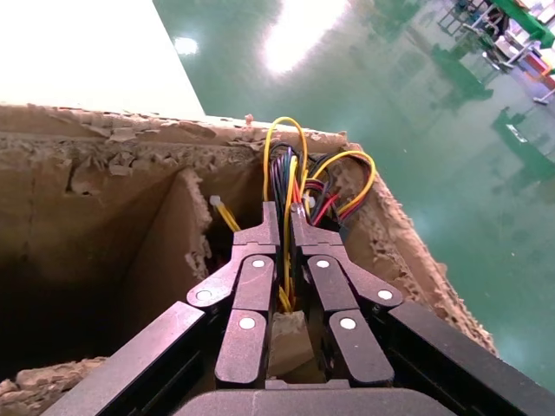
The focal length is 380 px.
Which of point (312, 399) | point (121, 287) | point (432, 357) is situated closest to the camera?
point (312, 399)

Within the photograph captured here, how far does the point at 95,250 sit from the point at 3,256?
0.137ft

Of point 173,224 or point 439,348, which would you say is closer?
point 439,348

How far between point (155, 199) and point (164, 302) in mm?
52

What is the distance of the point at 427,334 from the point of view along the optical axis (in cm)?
8.6

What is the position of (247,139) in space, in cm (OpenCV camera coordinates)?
(-1.5, -3.3, 18.1)

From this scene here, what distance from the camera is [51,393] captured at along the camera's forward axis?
0.322 ft

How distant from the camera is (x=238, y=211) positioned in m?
0.216

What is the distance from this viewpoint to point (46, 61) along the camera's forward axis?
0.469 meters

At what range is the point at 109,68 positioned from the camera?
1.715 feet

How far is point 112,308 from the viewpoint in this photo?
0.852 feet

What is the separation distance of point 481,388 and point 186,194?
12.8 cm

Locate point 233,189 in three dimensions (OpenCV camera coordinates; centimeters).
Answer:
(-2.4, -1.0, 20.0)

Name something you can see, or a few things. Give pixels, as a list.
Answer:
- power supply (312, 185)

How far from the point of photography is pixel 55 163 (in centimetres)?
13.7

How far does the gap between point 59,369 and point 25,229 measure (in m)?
0.083

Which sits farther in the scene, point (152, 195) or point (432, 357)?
point (152, 195)

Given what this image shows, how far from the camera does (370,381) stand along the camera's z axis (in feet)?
0.239
